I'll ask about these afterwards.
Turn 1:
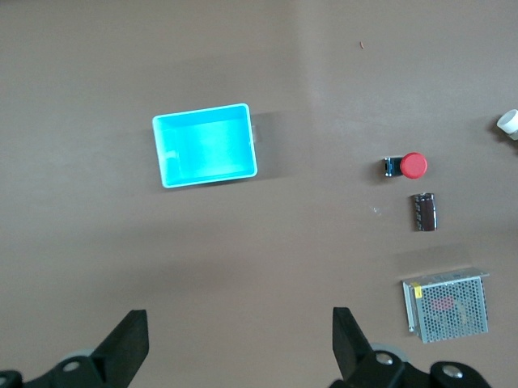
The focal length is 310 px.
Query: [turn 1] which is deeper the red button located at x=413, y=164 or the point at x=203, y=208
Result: The point at x=203, y=208
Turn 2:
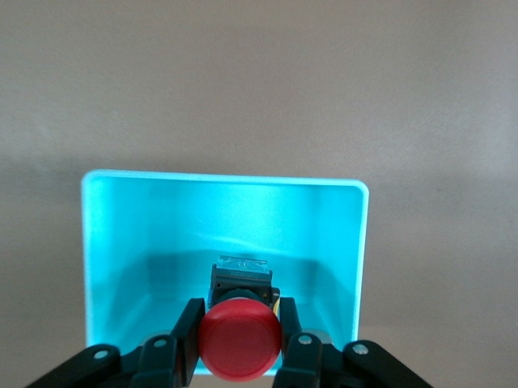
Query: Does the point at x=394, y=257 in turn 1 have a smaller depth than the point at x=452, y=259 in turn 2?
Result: Nope
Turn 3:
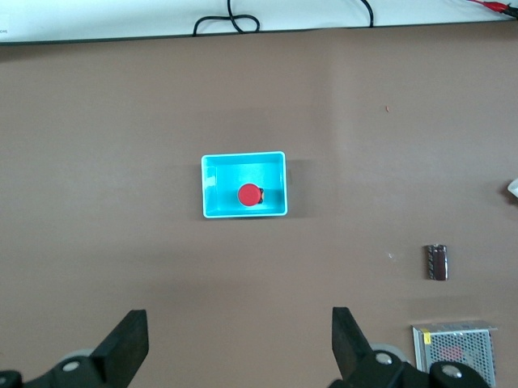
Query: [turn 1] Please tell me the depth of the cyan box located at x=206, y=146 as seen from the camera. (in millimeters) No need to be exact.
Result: 534 mm
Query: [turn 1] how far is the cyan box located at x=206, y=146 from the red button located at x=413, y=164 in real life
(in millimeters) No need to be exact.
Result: 327 mm
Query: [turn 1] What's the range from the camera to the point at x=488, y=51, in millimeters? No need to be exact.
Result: 506 mm
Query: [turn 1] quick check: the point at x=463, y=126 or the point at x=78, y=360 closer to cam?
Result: The point at x=78, y=360
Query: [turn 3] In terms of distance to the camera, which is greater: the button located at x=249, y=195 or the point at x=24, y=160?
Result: The point at x=24, y=160
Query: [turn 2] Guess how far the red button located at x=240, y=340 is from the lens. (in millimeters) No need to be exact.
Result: 138 mm
